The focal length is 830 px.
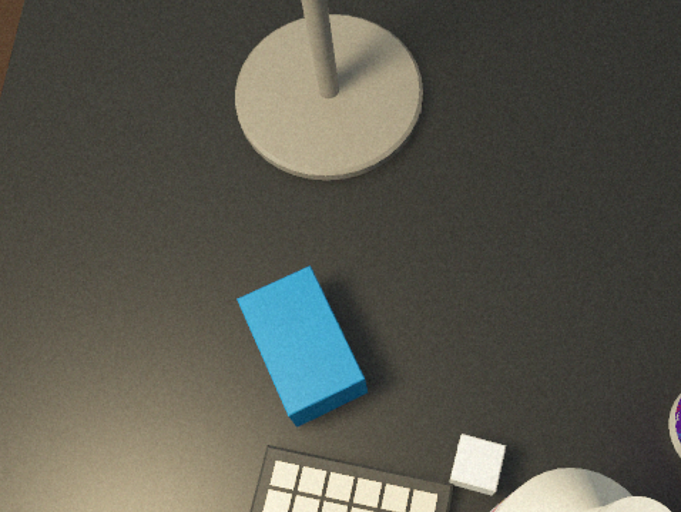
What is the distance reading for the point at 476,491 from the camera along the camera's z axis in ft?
1.86

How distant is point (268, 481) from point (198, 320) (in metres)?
0.13

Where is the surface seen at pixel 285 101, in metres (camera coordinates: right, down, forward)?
(-0.044, -0.124, 0.674)

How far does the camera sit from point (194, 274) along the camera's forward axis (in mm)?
641

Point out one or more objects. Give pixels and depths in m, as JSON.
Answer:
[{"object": "block", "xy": [477, 464], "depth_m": 0.545}, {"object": "box", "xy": [302, 347], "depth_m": 0.567}]

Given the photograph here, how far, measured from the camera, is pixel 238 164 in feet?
2.21

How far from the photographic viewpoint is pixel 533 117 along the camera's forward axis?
26.30 inches

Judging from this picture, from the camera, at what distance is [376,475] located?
56.3 cm

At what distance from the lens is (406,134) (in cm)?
65.7

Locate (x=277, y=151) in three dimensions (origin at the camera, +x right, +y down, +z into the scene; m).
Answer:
(-0.049, -0.082, 0.658)

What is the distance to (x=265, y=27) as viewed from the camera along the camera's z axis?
71.8 cm

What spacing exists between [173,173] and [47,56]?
0.16 metres

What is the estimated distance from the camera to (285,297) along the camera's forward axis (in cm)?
58.0
